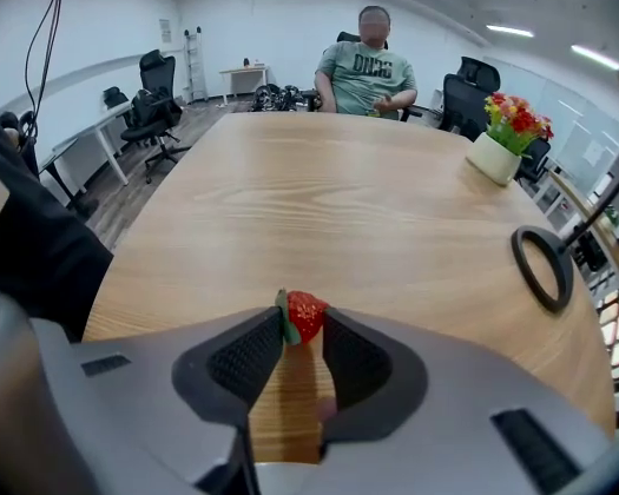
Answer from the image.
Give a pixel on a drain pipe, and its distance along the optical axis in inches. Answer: not in view
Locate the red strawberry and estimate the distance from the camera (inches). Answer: 305,314, 4.5 inches
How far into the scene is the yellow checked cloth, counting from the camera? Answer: no yellow checked cloth visible
